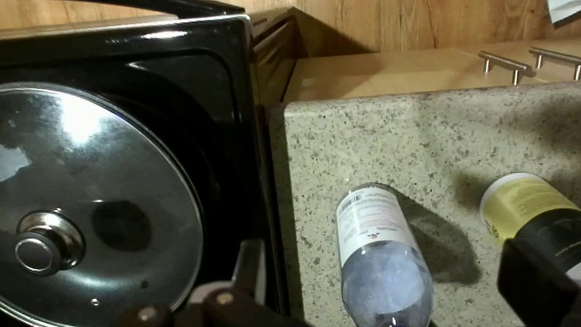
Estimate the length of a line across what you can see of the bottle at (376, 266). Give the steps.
Actual size ≈ 7.2 cm
Edge pixels: (341, 269), (425, 264)
Apparent size = √((425 - 341)² + (269 - 264)²) = 84 px
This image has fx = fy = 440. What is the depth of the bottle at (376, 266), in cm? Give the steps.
Distance from the camera = focal length · actual size / apparent size = 440 · 7.2 / 84 = 37.7 cm
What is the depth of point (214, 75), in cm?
42.5
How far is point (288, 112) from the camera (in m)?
0.49
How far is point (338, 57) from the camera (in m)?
1.16
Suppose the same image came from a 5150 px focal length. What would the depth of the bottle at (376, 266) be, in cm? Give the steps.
Distance from the camera = focal length · actual size / apparent size = 5150 · 7.2 / 84 = 441.4 cm
